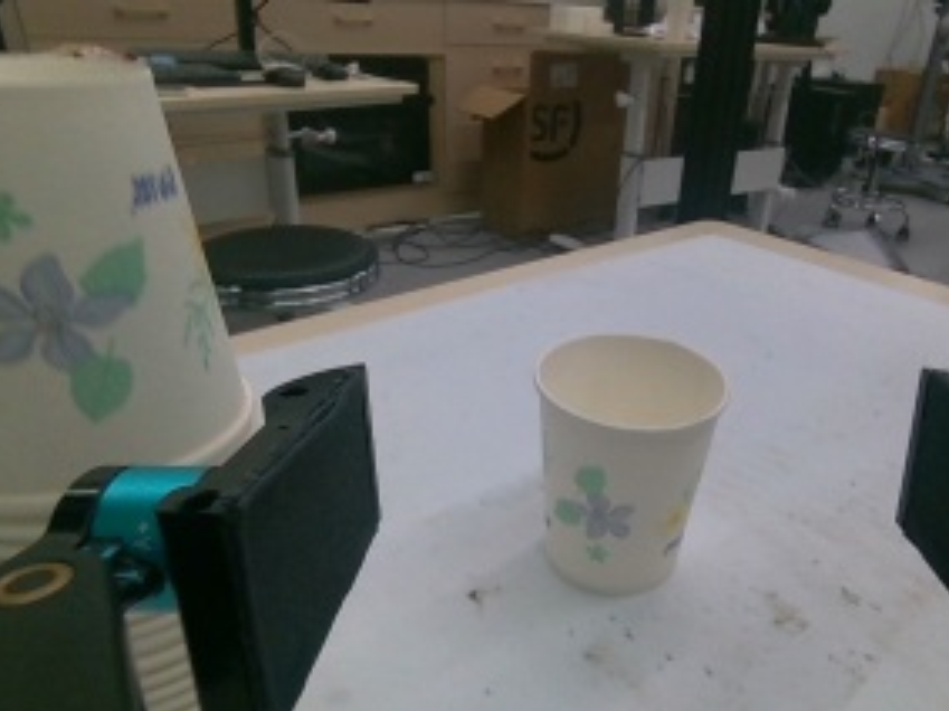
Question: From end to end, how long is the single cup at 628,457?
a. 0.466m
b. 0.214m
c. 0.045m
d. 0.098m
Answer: d. 0.098m

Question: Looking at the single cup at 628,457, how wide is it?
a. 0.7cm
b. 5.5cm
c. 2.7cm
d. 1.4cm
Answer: b. 5.5cm

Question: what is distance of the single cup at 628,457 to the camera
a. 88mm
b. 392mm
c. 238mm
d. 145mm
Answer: c. 238mm

